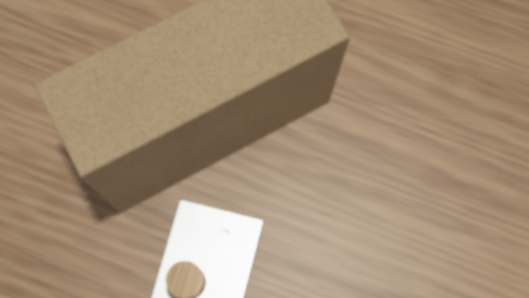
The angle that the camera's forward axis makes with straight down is 16 deg.
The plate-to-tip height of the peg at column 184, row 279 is 2.7 cm.
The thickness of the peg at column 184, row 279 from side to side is 2.2 cm.
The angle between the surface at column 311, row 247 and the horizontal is 0 deg.
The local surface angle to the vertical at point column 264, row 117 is 0 deg.
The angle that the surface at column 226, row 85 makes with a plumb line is 90 deg.
